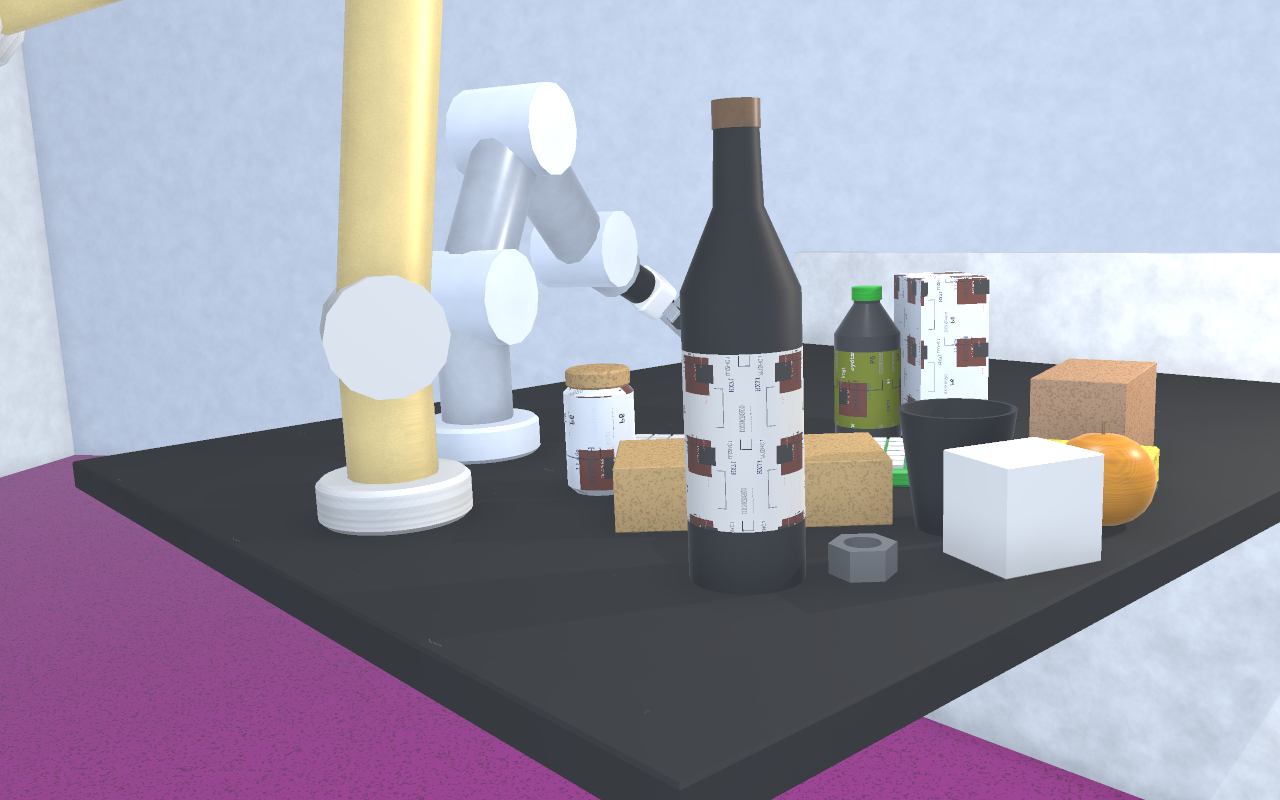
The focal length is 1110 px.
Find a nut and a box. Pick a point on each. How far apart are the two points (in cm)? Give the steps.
Nut: pixel (862, 557), depth ≈ 69.7 cm
Box: pixel (1023, 506), depth ≈ 69.1 cm
Gap in the image plane ≈ 10.4 cm
Depth gap = 69.7 − 69.1 = 0.6 cm
Distance = √(gap in the image plane² + depth gap²) = √(10.4² + 0.6²) = 10.4 cm
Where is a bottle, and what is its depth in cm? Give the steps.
Position in the image: (867, 368)
Opposite edges: (834, 362), (900, 362)
Span in pixels = 900 − 834 = 66 px
Physical span ≈ 6.4 cm
Distance from the camera = focal length × physical span ÷ span in pixels = 1110 × 6.4 ÷ 66 = 107.6 cm
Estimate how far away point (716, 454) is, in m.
0.68
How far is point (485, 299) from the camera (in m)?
1.05
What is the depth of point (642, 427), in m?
1.23
